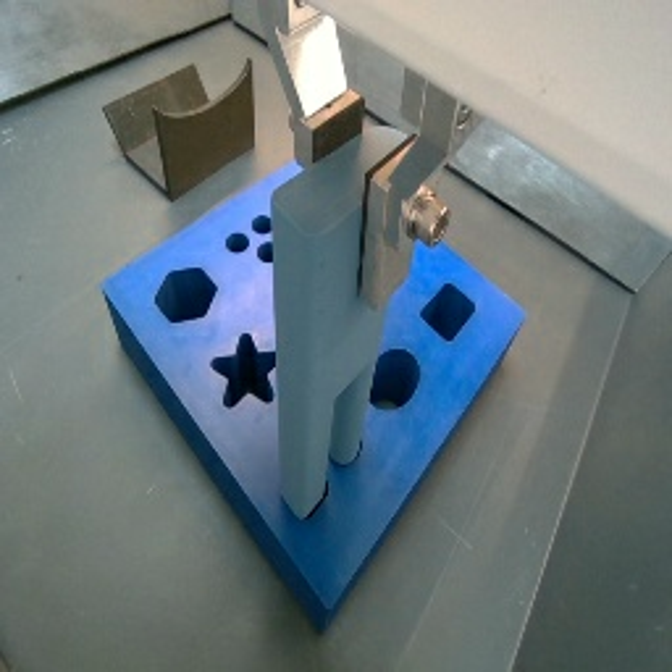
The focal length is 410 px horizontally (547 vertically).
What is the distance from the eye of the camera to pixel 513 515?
29.2 centimetres

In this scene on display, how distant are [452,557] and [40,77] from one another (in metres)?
0.587

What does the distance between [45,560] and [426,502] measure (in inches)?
9.68

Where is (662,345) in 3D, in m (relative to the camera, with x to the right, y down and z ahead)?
(0.263, 0.004, 0.320)

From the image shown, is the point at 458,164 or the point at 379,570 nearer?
the point at 379,570

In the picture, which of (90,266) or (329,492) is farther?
(90,266)

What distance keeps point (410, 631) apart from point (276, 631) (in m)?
0.081

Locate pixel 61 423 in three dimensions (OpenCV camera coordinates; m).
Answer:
(-0.191, 0.046, 0.292)

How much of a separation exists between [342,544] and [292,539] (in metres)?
0.027

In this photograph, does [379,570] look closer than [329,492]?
No

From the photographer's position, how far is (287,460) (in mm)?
199

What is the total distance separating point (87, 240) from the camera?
1.258 ft

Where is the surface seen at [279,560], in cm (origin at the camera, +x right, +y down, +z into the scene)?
(-2.8, 9.7, 24.0)

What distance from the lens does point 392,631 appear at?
9.79 inches

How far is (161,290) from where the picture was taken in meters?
0.300

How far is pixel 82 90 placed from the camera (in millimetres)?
508

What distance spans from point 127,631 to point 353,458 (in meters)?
0.150

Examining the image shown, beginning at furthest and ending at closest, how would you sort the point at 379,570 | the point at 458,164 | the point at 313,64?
the point at 458,164 → the point at 379,570 → the point at 313,64

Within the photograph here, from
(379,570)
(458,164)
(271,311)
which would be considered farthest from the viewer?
(458,164)

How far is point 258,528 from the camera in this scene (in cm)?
24.4

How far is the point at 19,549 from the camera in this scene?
9.82 inches

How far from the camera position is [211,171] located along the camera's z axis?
448 mm
